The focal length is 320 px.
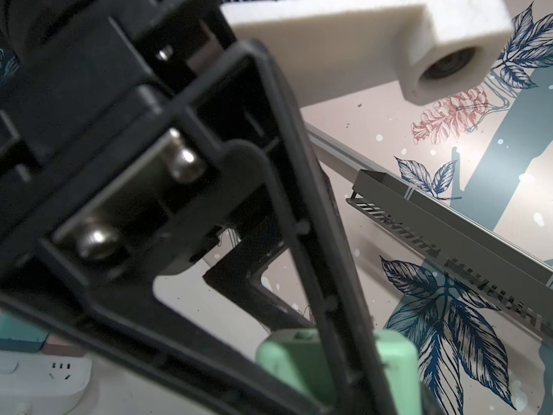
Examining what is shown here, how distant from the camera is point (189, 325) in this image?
74 millimetres

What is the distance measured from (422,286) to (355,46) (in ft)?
2.006

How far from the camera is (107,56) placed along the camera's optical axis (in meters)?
0.070

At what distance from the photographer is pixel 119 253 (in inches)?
2.91

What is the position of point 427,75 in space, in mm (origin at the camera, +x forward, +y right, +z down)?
(105, 53, -43)

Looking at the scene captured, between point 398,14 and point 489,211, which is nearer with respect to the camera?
point 398,14

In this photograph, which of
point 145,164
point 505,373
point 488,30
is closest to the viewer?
point 145,164

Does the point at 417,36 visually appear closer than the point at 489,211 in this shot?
Yes

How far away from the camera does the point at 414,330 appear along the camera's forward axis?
1.956ft

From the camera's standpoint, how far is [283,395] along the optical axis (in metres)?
0.068

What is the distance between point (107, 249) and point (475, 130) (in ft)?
2.347

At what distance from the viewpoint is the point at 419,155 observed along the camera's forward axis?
664 millimetres

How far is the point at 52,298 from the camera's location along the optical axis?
71 mm

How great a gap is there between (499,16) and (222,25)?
0.080 metres

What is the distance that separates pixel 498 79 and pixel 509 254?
355 millimetres

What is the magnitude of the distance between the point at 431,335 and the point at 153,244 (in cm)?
64.1

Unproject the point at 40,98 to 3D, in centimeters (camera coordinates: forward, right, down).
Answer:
(7.2, -4.4, -1.9)

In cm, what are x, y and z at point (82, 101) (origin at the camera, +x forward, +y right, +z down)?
(7.0, -3.6, -1.9)

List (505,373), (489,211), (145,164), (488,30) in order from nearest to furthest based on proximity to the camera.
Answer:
(145,164) → (488,30) → (505,373) → (489,211)

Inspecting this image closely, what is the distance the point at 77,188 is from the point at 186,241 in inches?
0.83

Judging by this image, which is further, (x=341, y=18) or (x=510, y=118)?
(x=510, y=118)

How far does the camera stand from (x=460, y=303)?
55.8cm

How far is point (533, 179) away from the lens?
20.73 inches
